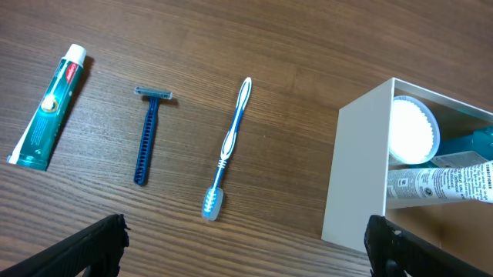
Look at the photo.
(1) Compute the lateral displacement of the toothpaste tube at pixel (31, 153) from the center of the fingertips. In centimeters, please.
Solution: 22.5cm to the left
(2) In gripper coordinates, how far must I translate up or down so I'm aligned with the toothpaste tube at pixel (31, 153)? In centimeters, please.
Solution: 5.5cm down
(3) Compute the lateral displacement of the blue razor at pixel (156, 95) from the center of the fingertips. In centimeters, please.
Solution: 10.6cm to the left
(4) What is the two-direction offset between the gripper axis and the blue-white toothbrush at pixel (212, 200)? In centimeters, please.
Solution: 3.7cm to the left; 10.9cm down
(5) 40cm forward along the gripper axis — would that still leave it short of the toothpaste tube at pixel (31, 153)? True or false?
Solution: False
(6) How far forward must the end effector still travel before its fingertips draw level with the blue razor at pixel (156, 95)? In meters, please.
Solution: 0.217m
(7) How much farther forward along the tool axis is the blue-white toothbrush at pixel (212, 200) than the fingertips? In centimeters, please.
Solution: 14.7cm
